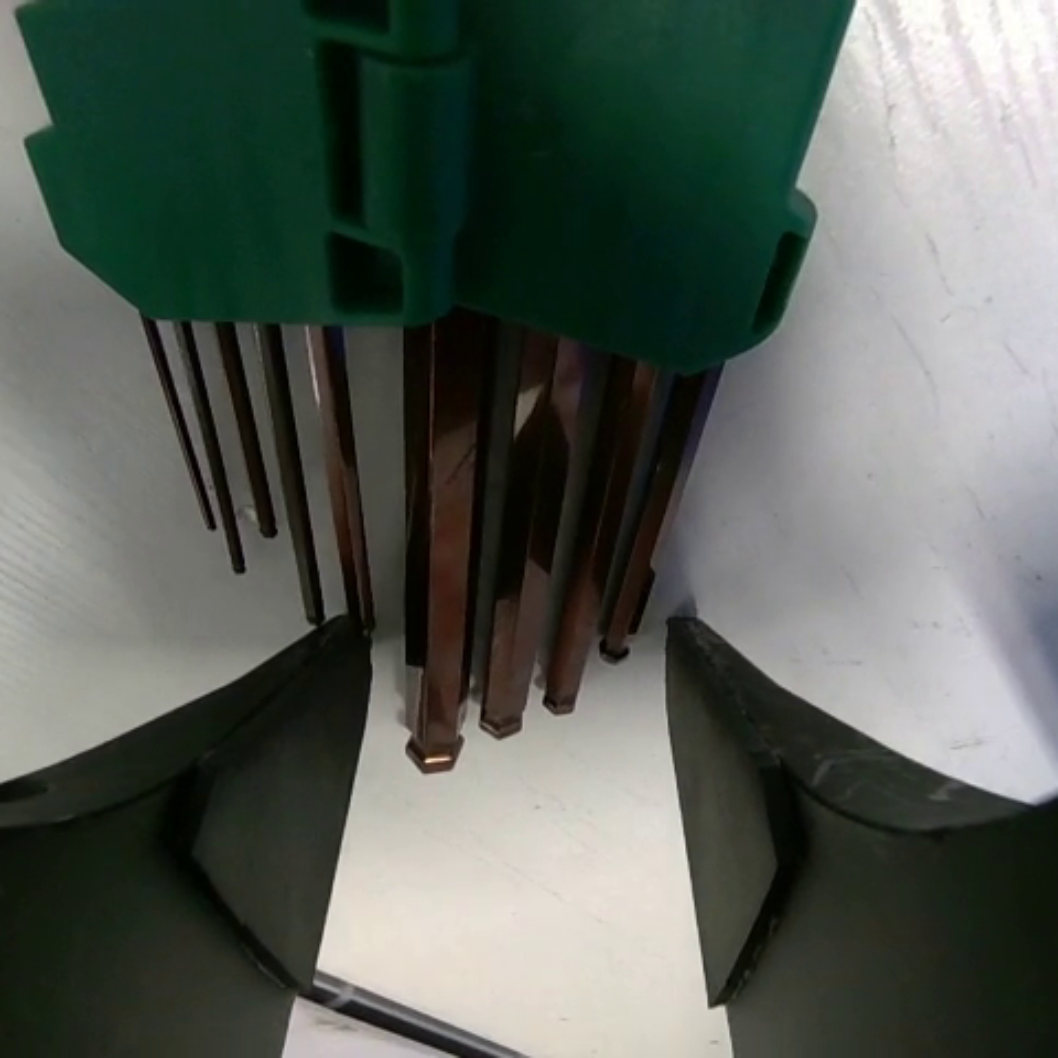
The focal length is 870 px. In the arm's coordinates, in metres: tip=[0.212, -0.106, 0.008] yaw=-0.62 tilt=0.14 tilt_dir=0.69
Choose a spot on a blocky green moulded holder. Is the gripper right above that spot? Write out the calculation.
Blocky green moulded holder: at (585, 155)
Spot straight below the gripper: (514, 634)
Offset right in the picture ≈ 0.008 m
Offset up in the picture ≈ 0.085 m
Picture right, in the arm's axes = (cos(yaw), sin(yaw)) = (cos(-0.62), sin(-0.62)) = (0.814, -0.581)
Picture up, in the arm's axes = (-sin(yaw), cos(yaw)) = (0.581, 0.814)
Move = offset right × picture right + offset up × picture up = 0.008 × (0.814, -0.581) + 0.085 × (0.581, 0.814) = (0.056, 0.065) m
Goal = tip + move = (0.212, -0.106) + (0.056, 0.065) = (0.268, -0.041) m
Distance to move = √(0.056² + 0.065²) = 0.086 m
Lined up (within 0.02 m)? 0.086 ≥ 0.02, so no
